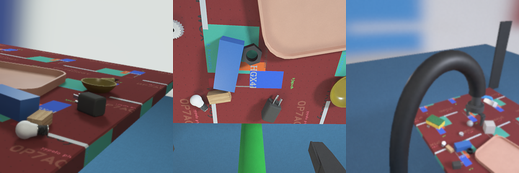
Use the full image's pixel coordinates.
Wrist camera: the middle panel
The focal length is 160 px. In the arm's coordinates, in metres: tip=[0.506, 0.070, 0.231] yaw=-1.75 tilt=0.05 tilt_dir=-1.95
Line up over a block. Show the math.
Block: at (228, 63)
Where the gripper would land: (247, 51)
Gap right in the picture ≈ -0.031 m
Gap up in the picture ≈ -0.013 m
Picture right, in the arm's axes = (cos(yaw), sin(yaw)) = (cos(-1.75), sin(-1.75)) = (-0.178, -0.984)
Picture up, in the arm's axes = (-sin(yaw), cos(yaw)) = (0.984, -0.178)
Move = gap right × picture right + gap up × picture up = -0.031 × (-0.178, -0.984) + (-0.013) × (0.984, -0.178) = (-0.007, 0.033) m
New position = tip + move = (0.506, 0.070) + (-0.007, 0.033) = (0.499, 0.103) m
Distance to move = √((-0.007)² + 0.033²) = 0.034 m
Lined up already (within 0.02 m)? 0.034 ≥ 0.02, so no
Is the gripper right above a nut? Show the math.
Nut: at (252, 60)
Where the gripper would land: (247, 51)
Gap right in the picture ≈ 0.009 m
Gap up in the picture ≈ -0.015 m
Picture right, in the arm's axes = (cos(yaw), sin(yaw)) = (cos(-1.75), sin(-1.75)) = (-0.178, -0.984)
Picture up, in the arm's axes = (-sin(yaw), cos(yaw)) = (0.984, -0.178)
Move = gap right × picture right + gap up × picture up = 0.009 × (-0.178, -0.984) + (-0.015) × (0.984, -0.178) = (-0.016, -0.006) m
New position = tip + move = (0.506, 0.070) + (-0.016, -0.006) = (0.490, 0.064) m
Distance to move = √((-0.016)² + (-0.006)²) = 0.017 m
Lined up (within 0.02 m)? 0.017 < 0.02, so yes
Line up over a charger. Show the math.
Charger: at (271, 109)
Where the gripper would land: (247, 51)
Gap right in the picture ≈ 0.047 m
Gap up in the picture ≈ -0.110 m
Picture right, in the arm's axes = (cos(yaw), sin(yaw)) = (cos(-1.75), sin(-1.75)) = (-0.178, -0.984)
Picture up, in the arm's axes = (-sin(yaw), cos(yaw)) = (0.984, -0.178)
Move = gap right × picture right + gap up × picture up = 0.047 × (-0.178, -0.984) + (-0.110) × (0.984, -0.178) = (-0.117, -0.027) m
New position = tip + move = (0.506, 0.070) + (-0.117, -0.027) = (0.389, 0.043) m
Distance to move = √((-0.117)² + (-0.027)²) = 0.120 m
Lined up already (within 0.02 m)? 0.120 ≥ 0.02, so no
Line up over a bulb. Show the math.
Bulb: at (198, 102)
Where the gripper would land: (247, 51)
Gap right in the picture ≈ -0.097 m
Gap up in the picture ≈ -0.100 m
Picture right, in the arm's axes = (cos(yaw), sin(yaw)) = (cos(-1.75), sin(-1.75)) = (-0.178, -0.984)
Picture up, in the arm's axes = (-sin(yaw), cos(yaw)) = (0.984, -0.178)
Move = gap right × picture right + gap up × picture up = -0.097 × (-0.178, -0.984) + (-0.100) × (0.984, -0.178) = (-0.081, 0.113) m
New position = tip + move = (0.506, 0.070) + (-0.081, 0.113) = (0.425, 0.183) m
Distance to move = √((-0.081)² + 0.113²) = 0.139 m
Lined up already (within 0.02 m)? 0.139 ≥ 0.02, so no
